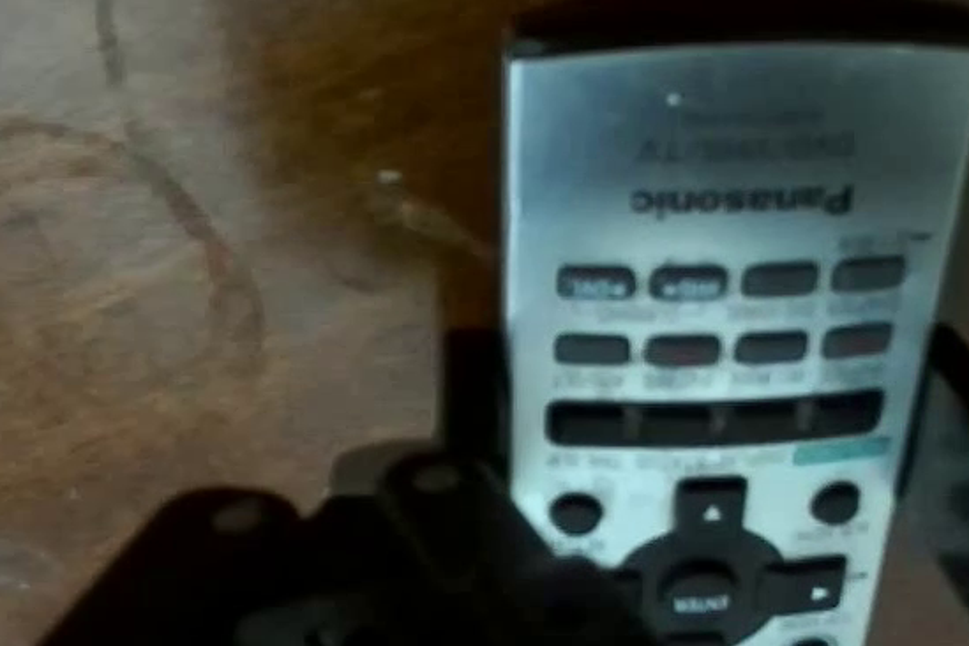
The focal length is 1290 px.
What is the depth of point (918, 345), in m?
0.151
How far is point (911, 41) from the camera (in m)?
0.135
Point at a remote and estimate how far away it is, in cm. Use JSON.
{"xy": [736, 122], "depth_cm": 13.7}
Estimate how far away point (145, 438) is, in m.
0.187
